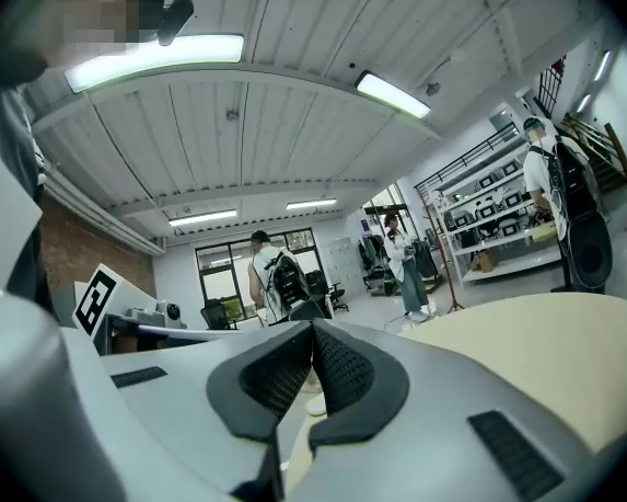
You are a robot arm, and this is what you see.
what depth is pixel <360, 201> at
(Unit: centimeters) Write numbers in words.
four hundred sixty-eight centimetres
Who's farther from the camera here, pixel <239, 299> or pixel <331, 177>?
pixel <239, 299>
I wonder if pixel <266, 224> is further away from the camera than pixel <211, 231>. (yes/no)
yes
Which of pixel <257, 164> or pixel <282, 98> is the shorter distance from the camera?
pixel <282, 98>
